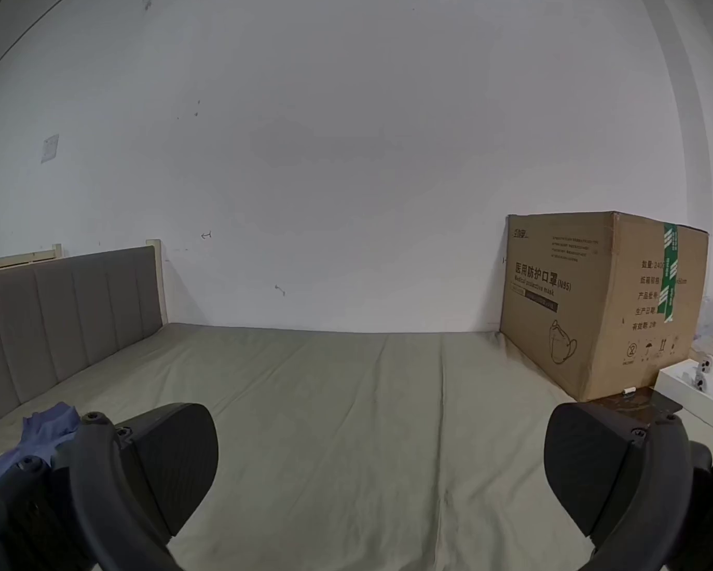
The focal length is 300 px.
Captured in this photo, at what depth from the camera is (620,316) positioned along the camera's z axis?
532 mm

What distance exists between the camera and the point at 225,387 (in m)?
0.720

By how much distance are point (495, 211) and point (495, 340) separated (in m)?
0.515

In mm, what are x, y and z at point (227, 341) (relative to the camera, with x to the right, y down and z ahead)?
(-488, 212, 1038)

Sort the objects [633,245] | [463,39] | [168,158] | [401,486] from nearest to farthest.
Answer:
[401,486] → [633,245] → [463,39] → [168,158]

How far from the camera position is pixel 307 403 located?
2.216 ft

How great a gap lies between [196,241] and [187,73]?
2.666 ft

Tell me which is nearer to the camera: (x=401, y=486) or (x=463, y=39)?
(x=401, y=486)

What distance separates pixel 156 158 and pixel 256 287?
2.569 feet

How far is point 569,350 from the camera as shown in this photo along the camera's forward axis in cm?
66.9

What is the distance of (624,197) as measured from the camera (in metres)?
0.973

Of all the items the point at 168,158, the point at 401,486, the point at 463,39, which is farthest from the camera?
the point at 168,158

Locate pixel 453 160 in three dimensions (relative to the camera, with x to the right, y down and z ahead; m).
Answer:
(0.378, -0.491, 1.045)

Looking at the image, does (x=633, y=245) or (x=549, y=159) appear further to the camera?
(x=549, y=159)

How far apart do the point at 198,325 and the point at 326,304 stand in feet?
1.974

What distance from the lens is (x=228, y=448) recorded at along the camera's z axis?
494mm

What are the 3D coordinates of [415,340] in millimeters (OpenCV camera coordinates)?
(217, 207, 1072)

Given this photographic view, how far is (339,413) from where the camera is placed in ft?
2.100

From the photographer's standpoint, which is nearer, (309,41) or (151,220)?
(309,41)

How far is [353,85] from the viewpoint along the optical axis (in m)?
1.001

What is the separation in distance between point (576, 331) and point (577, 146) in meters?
0.899

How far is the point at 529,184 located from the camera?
1036mm

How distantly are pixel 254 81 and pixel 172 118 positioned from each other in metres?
0.428
